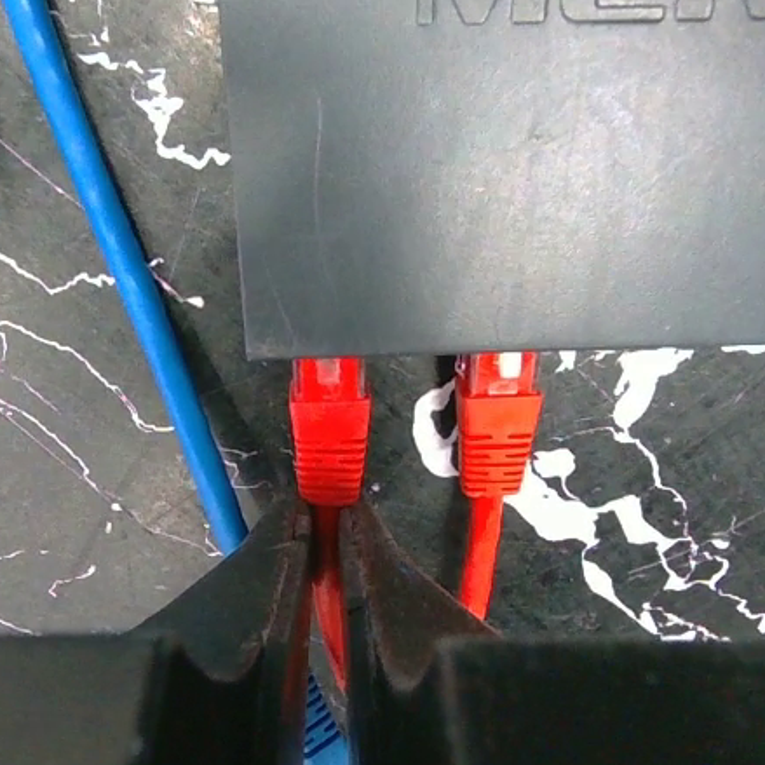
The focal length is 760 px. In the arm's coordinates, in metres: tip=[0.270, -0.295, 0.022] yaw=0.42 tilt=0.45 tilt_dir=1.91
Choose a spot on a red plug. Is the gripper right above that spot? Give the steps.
Red plug: pixel (500, 399)
Where the gripper would land: (324, 489)
Error right in the picture ≈ 0.029 m
Error up in the picture ≈ 0.028 m
Picture right, in the arm's axes = (cos(yaw), sin(yaw)) = (cos(0.42), sin(0.42)) = (0.913, 0.408)
Picture up, in the arm's axes = (-sin(yaw), cos(yaw)) = (-0.408, 0.913)
Move = error right * picture right + error up * picture up = 0.029 * (0.913, 0.408) + 0.028 * (-0.408, 0.913) = (0.015, 0.037) m
Goal = tip + move = (0.270, -0.295) + (0.015, 0.037) = (0.285, -0.258) m
Length of the move = sqrt(0.015^2 + 0.037^2) = 0.040 m
Lined up (within 0.02 m)? 0.040 >= 0.02, so no
